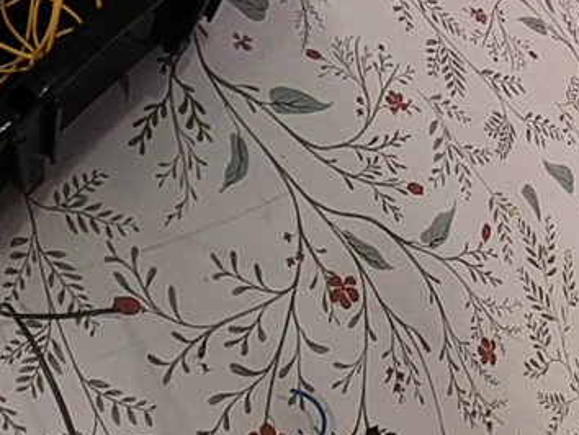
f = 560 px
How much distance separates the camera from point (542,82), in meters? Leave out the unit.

0.348

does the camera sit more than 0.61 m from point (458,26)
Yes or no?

no

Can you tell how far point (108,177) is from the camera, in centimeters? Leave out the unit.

21.4

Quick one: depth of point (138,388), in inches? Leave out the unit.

7.8

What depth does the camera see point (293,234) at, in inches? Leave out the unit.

9.5

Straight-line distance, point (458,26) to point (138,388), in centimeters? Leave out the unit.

27.7

